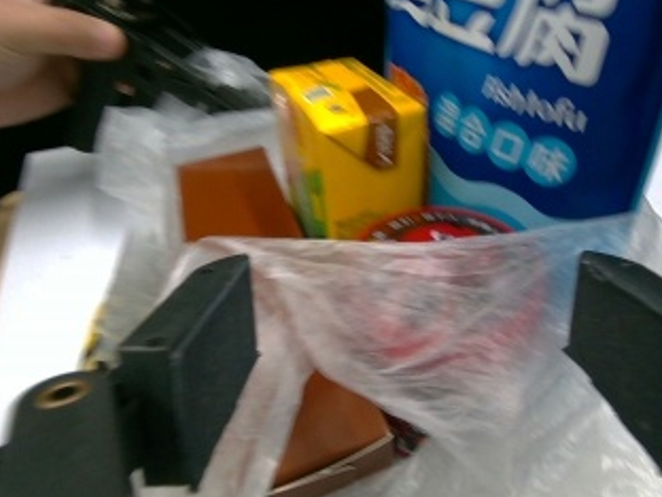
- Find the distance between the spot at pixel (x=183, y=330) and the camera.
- 6.9 cm
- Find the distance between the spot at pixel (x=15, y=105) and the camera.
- 29.4 cm
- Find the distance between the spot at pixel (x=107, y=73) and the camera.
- 27.4 cm
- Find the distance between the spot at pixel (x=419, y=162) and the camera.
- 17.4 cm
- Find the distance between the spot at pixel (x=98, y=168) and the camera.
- 36.6 cm
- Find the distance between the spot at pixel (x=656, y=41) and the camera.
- 10.3 cm
